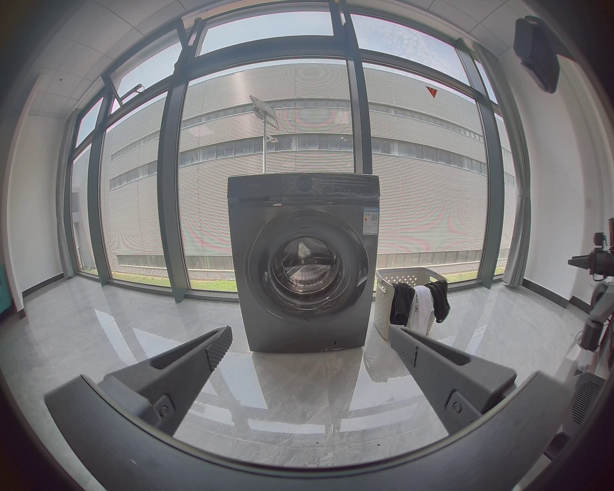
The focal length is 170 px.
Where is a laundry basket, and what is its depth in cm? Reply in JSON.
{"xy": [416, 275], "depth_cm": 95.6}
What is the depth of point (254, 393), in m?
0.527
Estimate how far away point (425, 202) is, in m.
1.120
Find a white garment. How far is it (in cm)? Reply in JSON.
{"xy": [423, 309], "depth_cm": 67.5}
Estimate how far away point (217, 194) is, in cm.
115.6
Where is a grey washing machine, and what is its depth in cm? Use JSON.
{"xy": [303, 232], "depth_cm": 63.2}
